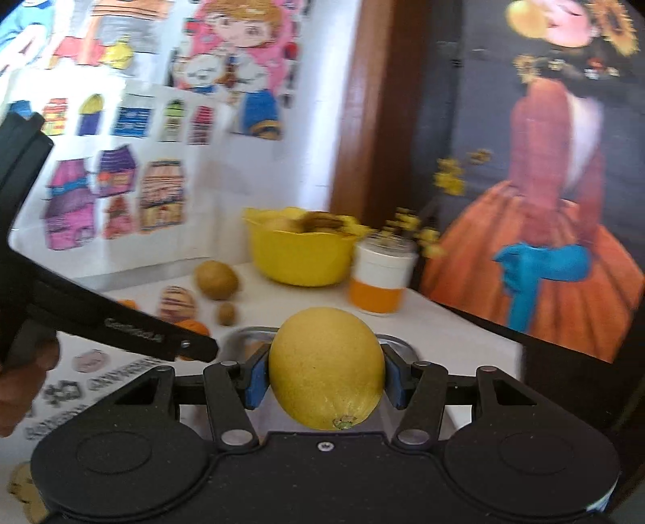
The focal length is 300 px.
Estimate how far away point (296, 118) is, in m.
0.52
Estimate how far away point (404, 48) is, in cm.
49.4
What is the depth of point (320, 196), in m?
0.59
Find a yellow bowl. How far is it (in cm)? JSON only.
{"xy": [296, 259], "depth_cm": 42.0}
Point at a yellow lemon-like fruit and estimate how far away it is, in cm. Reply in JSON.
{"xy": [325, 357], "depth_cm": 10.4}
